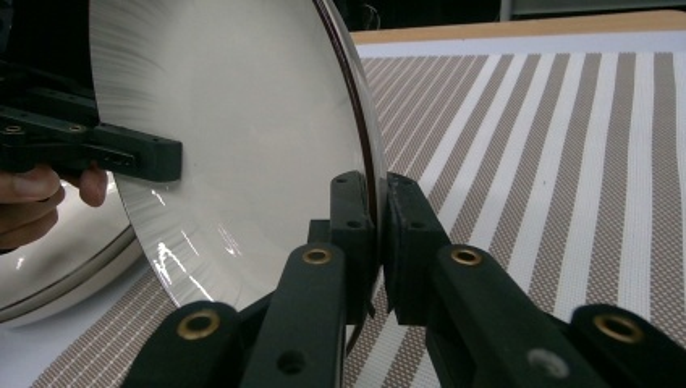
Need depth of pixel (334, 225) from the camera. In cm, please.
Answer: 7.7 cm
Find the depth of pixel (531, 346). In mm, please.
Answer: 48 mm
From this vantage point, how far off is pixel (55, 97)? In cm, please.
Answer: 18.6 cm
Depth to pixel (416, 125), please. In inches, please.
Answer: 11.1 in
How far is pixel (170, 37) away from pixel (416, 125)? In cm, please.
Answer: 18.4 cm
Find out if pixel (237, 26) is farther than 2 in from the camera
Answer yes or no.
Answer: Yes
